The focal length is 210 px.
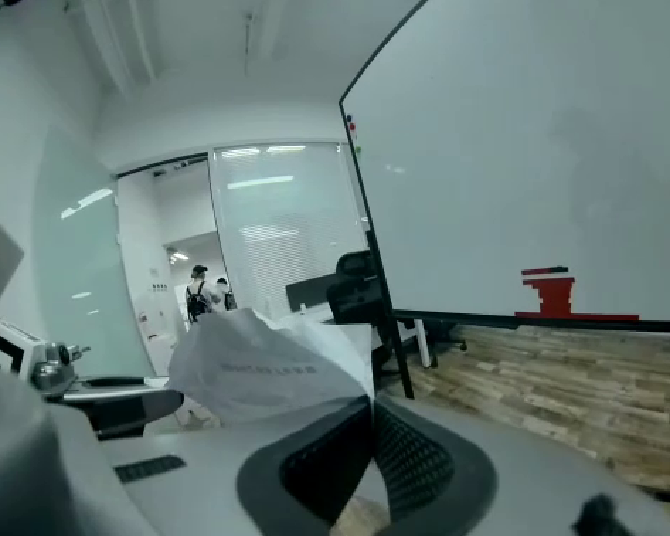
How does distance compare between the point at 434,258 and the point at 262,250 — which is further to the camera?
the point at 262,250

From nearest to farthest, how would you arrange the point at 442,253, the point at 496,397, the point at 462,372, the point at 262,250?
the point at 442,253
the point at 496,397
the point at 462,372
the point at 262,250

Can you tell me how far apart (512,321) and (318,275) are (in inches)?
68.18

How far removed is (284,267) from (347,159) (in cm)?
138.1

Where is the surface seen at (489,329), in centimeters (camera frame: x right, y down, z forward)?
(170.6, 66.8, 193.4)

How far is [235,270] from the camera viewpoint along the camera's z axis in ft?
5.736

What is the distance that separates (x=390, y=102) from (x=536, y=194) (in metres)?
0.504

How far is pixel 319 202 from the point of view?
2.106m

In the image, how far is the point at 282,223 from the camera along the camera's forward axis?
194.7 centimetres

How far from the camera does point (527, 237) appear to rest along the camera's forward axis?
1.026 feet

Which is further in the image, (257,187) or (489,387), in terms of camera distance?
(257,187)

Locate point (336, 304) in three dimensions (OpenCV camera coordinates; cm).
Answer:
(0.6, 20.8, 122.8)

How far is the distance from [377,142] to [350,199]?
1606 mm

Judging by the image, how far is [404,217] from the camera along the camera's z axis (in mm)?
619

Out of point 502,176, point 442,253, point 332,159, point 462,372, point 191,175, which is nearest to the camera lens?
point 502,176

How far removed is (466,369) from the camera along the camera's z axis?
1426 millimetres

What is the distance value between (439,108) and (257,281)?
1.713 m

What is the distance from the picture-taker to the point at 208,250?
3333 mm

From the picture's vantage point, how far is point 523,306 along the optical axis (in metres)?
0.335

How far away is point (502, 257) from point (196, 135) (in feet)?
8.276

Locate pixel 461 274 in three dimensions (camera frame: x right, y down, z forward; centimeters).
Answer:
(31.1, 1.1, 47.3)

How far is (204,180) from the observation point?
127.44 inches

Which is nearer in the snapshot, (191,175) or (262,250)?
(262,250)
